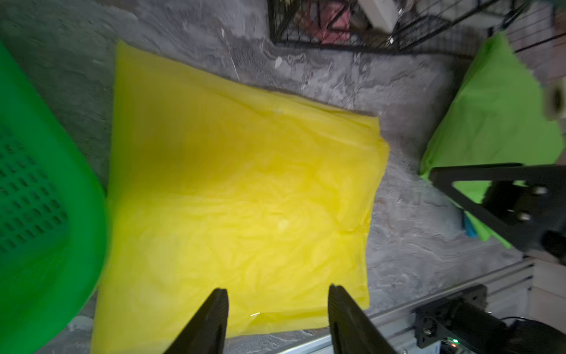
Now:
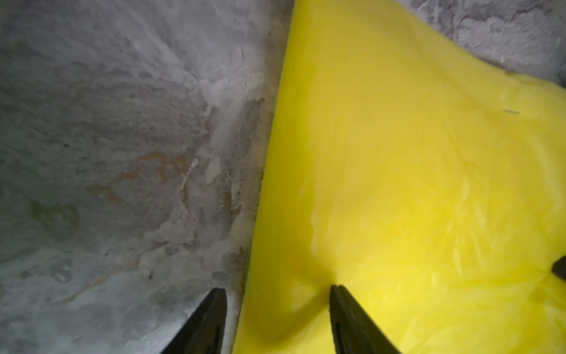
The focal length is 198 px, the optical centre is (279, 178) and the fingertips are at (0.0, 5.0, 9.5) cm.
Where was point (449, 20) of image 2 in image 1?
[351, 90]
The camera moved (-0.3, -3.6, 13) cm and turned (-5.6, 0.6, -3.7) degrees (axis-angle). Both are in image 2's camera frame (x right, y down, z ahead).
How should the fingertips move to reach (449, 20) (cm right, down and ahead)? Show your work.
Same point in image 1: (351, 90)
Lens distortion: small
With the camera's turn undone = (351, 90) rotated by (5.6, -0.6, 3.7) degrees = (359, 71)
Disparity in x = 359 - 449 = -90 px
Pixels from centre = 359 - 279 = 80 px
Depth = (focal length * move right - pixels from centre * move ahead) / disparity = (198 * (-0.3) - 80 * 13) / (-90) = (-59.4 - 1040) / (-90) = -1099.4 / (-90) = 12.2 cm
Right of the camera ~ 10.5 cm
Down from the camera ~ -9.1 cm
From the fingertips = (right, down, depth) - fingertips = (10.5, -9.1, 12.2) - (0.0, 5.0, 9.5) = (10.5, -14.1, 2.7) cm
Between the fingers? no
